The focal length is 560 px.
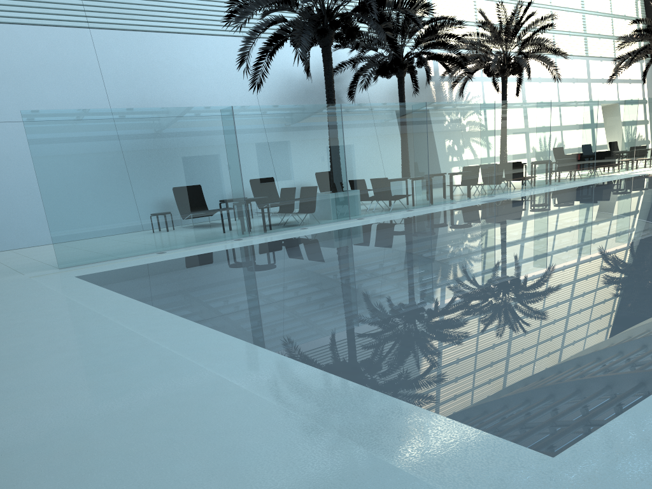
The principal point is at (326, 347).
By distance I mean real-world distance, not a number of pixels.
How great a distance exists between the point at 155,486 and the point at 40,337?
3.52m

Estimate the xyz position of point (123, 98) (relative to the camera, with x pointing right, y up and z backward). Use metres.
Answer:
(-5.97, 7.34, -16.33)

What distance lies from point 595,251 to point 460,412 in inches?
200

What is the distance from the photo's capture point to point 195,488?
242 centimetres

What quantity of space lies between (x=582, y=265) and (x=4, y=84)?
603 inches

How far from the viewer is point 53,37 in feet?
50.2

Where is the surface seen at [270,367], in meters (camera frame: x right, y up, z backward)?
(-0.40, -0.14, -3.94)

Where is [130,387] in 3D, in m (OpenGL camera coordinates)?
(-1.31, -0.27, -3.73)

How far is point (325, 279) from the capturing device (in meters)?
6.90

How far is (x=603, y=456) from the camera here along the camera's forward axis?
2.42m

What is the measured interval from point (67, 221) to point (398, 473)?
9.40 meters

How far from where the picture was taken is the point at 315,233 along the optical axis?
11868mm

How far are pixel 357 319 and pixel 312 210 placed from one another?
855 cm

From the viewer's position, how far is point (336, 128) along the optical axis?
12922 millimetres

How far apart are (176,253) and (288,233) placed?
2.62 m

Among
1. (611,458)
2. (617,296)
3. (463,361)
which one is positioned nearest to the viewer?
(611,458)

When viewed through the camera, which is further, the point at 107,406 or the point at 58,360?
the point at 58,360

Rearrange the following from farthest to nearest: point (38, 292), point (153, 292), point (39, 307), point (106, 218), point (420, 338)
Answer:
point (106, 218) → point (38, 292) → point (153, 292) → point (39, 307) → point (420, 338)

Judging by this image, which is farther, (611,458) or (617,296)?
(617,296)

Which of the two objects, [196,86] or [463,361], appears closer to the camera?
[463,361]

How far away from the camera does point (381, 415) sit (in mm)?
3024

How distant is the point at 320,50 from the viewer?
20345mm

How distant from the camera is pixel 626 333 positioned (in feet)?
12.9
